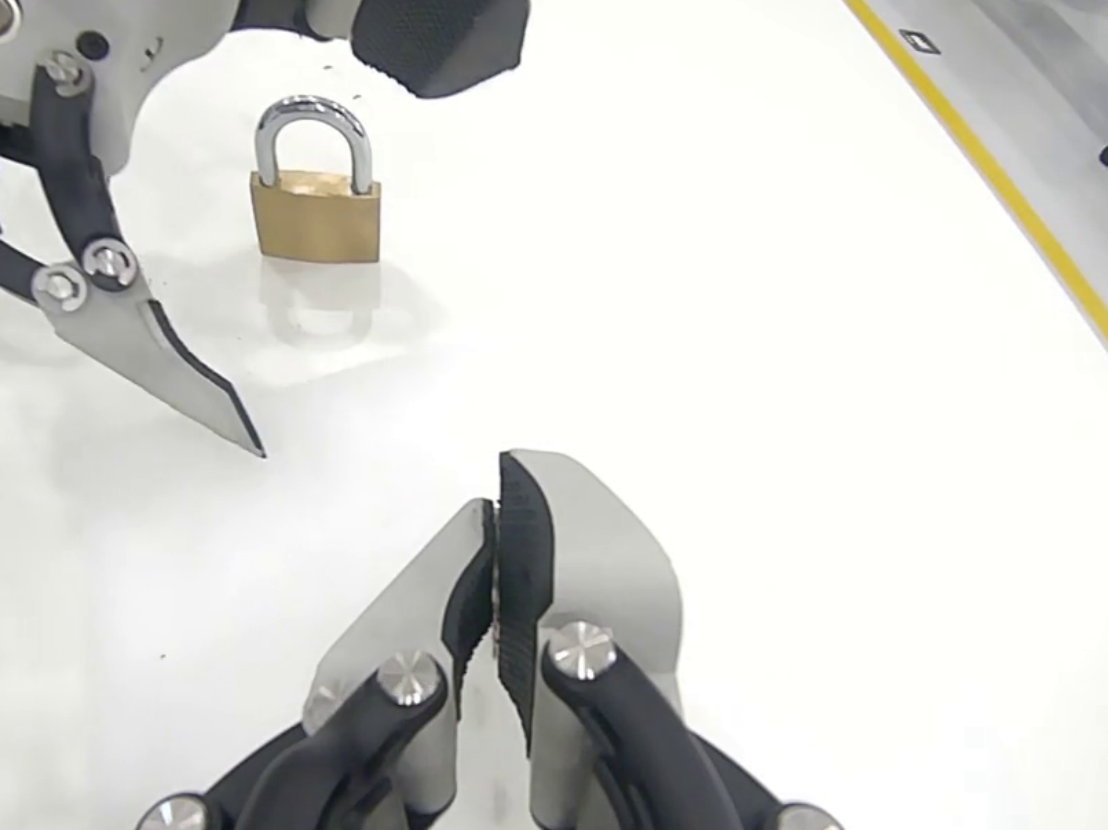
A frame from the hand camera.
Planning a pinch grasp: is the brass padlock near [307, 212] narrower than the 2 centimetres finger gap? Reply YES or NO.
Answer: NO.
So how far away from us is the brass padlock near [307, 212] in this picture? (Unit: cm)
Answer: 23.4 centimetres.
